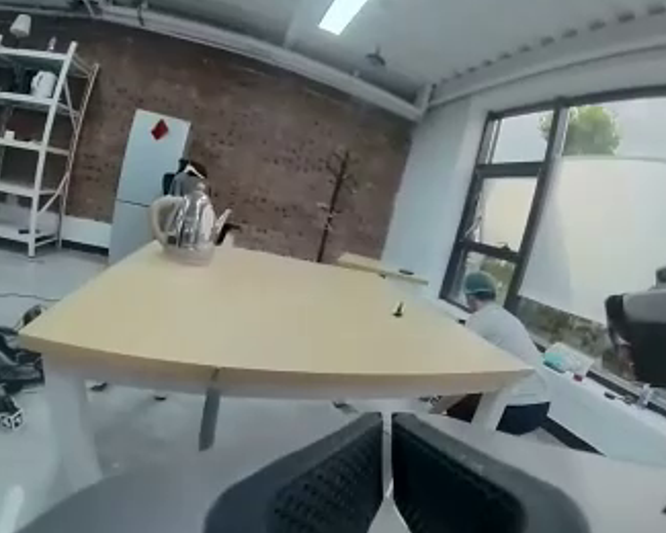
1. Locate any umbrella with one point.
not in this picture
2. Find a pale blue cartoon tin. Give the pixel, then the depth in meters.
no pale blue cartoon tin in this image
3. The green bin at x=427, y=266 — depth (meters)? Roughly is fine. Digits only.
no green bin visible
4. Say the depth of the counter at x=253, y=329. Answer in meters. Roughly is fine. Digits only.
0.6
